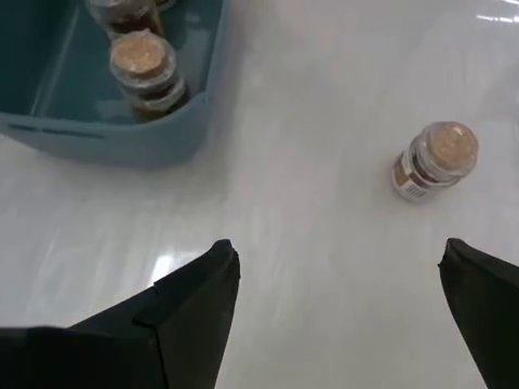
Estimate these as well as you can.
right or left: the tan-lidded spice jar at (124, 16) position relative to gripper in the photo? left
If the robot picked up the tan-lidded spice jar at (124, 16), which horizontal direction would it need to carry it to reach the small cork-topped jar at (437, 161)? right
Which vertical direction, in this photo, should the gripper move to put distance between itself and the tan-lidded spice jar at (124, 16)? down
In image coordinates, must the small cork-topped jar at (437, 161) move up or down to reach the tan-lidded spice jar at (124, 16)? up
